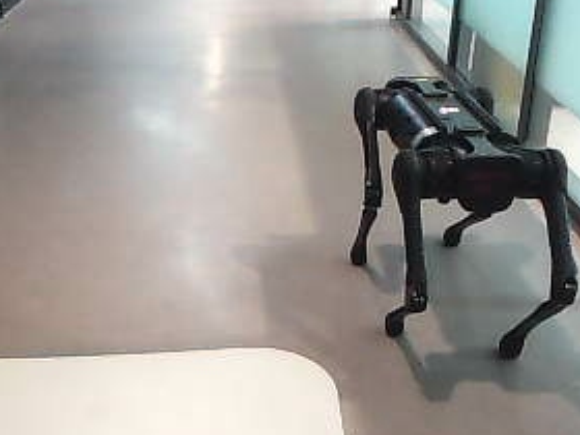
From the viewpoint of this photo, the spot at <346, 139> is 11.0 feet away.
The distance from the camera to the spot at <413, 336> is 6.7 feet.
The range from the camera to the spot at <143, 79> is 13.1 feet.
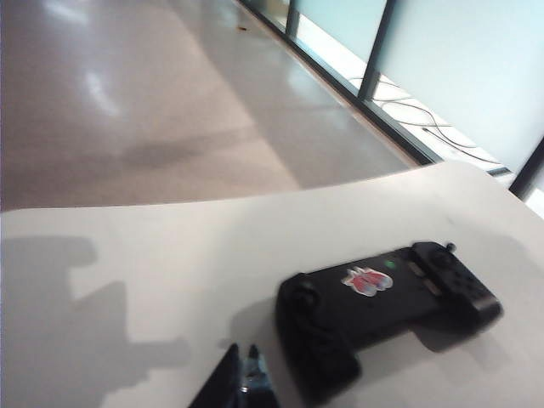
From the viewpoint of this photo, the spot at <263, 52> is 9.3 feet away.
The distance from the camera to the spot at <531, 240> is 1.8 feet.
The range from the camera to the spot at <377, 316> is 1.2 feet.
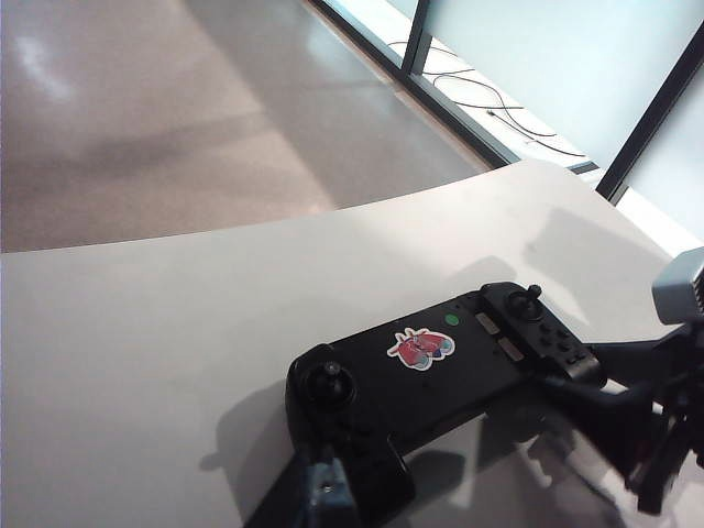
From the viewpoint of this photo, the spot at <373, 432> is 0.9 feet away.
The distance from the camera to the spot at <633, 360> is 1.2 feet.
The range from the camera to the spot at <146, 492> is 0.9 feet.
